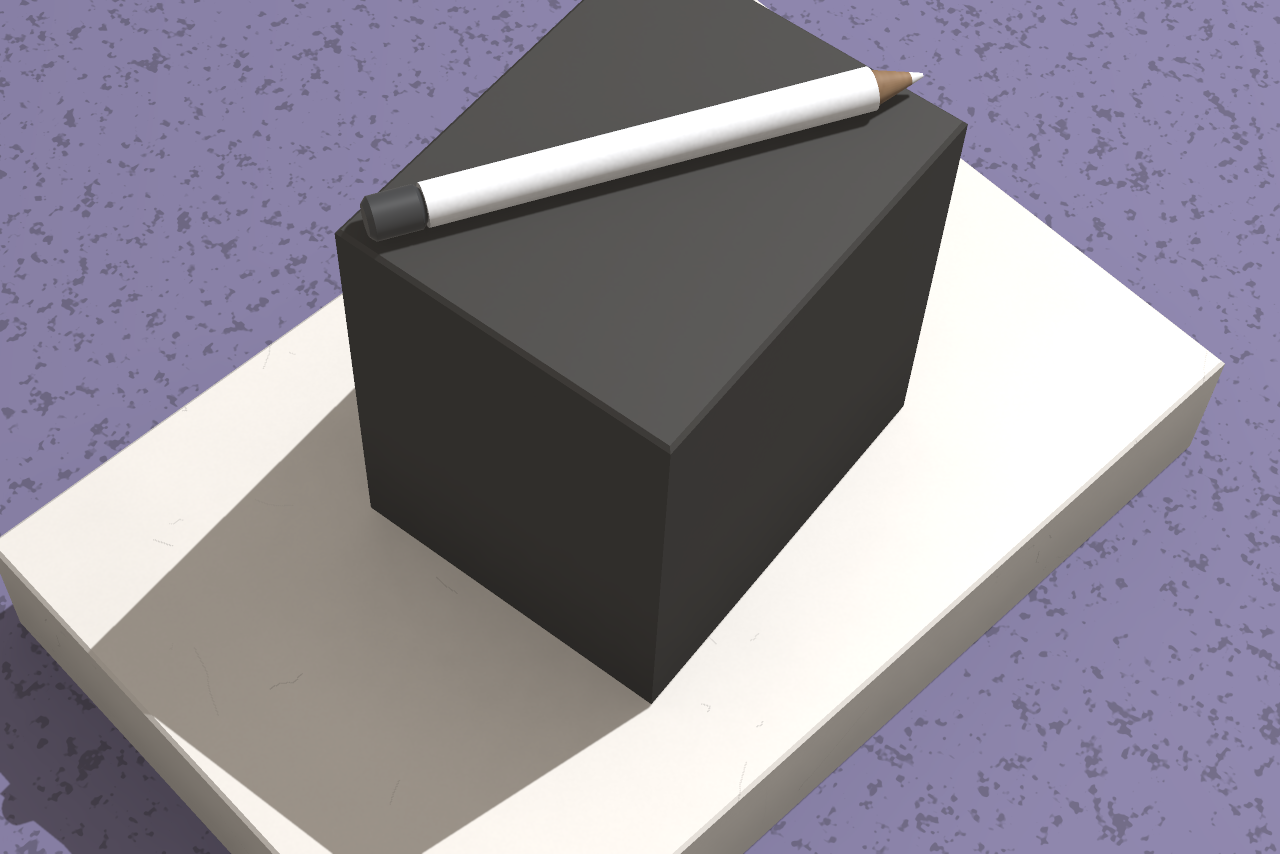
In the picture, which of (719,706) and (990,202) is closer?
(719,706)

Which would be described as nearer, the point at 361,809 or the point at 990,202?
the point at 361,809

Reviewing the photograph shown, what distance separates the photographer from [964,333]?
1.610 ft

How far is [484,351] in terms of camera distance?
1.255ft

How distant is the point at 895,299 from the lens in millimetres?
428

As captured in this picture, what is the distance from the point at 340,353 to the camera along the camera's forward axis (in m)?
0.483

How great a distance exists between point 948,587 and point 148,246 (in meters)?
0.205

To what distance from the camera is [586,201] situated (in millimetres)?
392

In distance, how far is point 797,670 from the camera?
44.7cm

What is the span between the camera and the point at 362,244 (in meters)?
0.385

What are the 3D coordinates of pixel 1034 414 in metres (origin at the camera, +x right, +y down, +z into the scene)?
(0.081, -0.003, 0.480)

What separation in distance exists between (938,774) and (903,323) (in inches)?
3.77

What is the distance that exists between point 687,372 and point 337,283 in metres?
0.180

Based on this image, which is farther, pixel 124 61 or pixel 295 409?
pixel 124 61

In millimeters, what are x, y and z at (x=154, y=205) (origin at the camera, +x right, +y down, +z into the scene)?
(-113, -52, 545)

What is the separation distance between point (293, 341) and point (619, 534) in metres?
0.116

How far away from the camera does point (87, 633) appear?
1.466 feet
